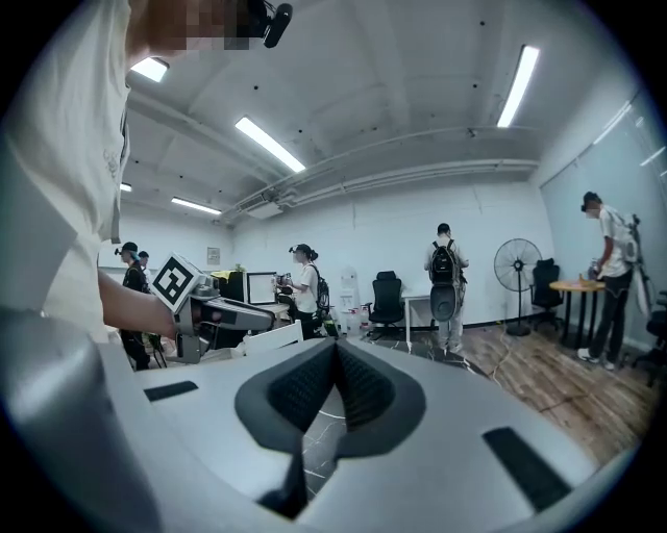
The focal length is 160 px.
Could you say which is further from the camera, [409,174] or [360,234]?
[360,234]

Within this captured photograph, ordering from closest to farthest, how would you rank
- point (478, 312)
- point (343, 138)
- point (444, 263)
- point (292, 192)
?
1. point (444, 263)
2. point (478, 312)
3. point (343, 138)
4. point (292, 192)

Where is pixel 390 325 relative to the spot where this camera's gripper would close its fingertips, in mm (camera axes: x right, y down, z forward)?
(1001, 1067, 2576)

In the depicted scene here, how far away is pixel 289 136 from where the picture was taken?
2375 mm

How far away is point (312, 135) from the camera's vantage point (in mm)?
2420

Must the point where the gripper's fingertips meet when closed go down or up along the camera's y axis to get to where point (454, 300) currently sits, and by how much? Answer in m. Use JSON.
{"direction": "down", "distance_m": 0.358}

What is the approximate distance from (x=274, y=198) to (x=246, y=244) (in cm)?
204.6

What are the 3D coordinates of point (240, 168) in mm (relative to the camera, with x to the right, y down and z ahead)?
(-1841, -1853, 2490)

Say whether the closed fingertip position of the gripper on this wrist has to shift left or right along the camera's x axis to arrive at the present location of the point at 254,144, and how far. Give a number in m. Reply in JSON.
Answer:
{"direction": "left", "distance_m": 1.467}

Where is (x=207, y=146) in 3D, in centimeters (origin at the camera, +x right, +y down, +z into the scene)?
(-209.0, -193.1, 178.3)

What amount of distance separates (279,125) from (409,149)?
2.449 m

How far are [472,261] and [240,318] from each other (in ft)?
10.407

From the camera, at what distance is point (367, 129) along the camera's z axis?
7.786ft

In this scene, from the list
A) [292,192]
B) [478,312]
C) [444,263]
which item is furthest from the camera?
[292,192]

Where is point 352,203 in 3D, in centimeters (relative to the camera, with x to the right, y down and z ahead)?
(35.9, -127.6, 318.4)

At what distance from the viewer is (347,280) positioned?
2.930 metres

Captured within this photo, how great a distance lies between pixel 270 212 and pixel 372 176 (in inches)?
104.34

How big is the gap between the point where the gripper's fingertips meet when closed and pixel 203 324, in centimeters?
20.3

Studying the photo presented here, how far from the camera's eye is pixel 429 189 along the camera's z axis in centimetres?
255.2

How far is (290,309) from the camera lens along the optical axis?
2.080 meters

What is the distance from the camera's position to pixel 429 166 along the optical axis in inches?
81.03

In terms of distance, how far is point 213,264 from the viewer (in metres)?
4.290

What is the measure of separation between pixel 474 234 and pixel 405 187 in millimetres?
1534

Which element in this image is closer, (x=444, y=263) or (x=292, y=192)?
(x=444, y=263)

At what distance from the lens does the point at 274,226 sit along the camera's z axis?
13.399 ft

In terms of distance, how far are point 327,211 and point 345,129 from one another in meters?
1.707
